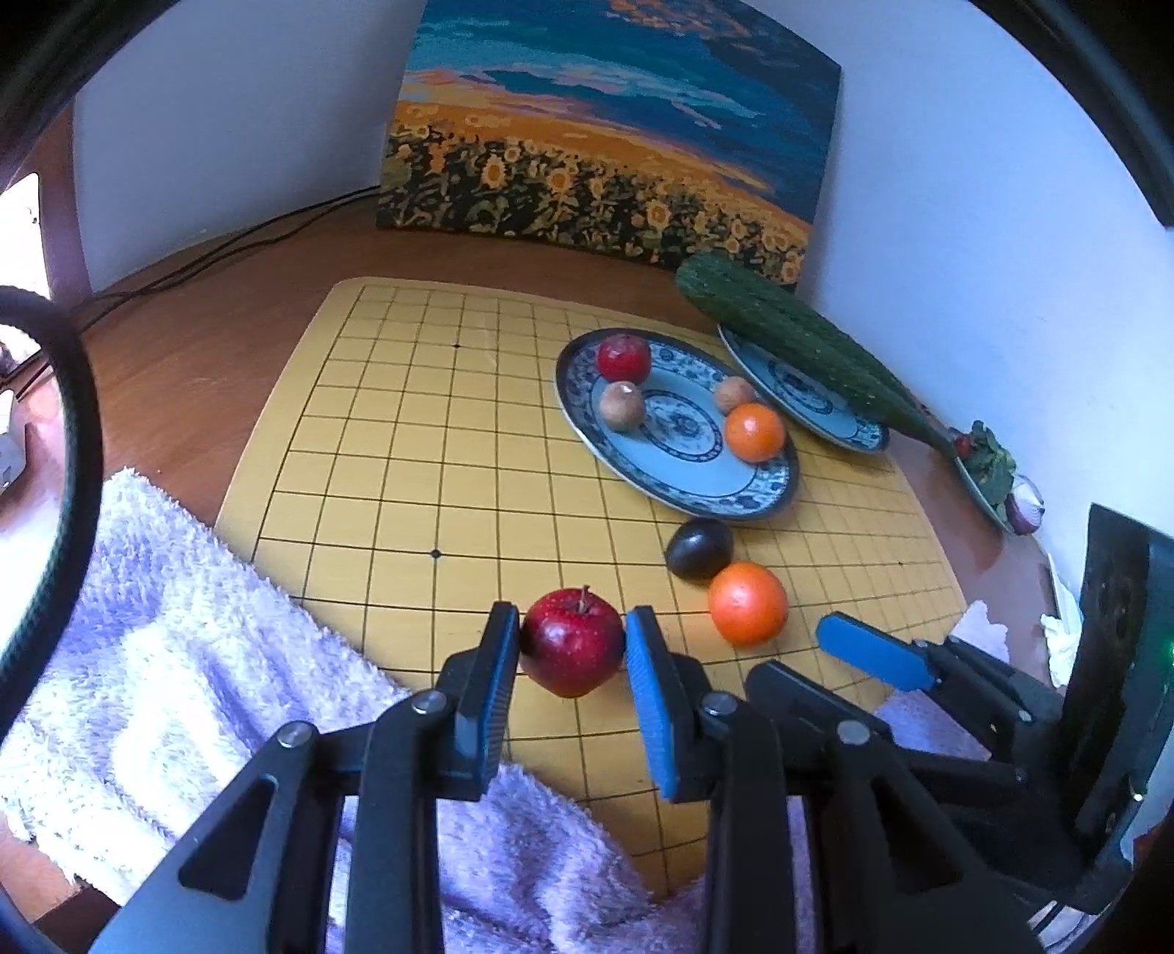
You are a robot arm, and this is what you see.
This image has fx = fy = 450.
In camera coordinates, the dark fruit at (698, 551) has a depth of 168 millimeters.
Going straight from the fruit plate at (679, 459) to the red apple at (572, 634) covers 134 millimeters.
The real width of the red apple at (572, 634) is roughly 30 millimeters.
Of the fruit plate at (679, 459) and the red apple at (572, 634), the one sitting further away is the fruit plate.
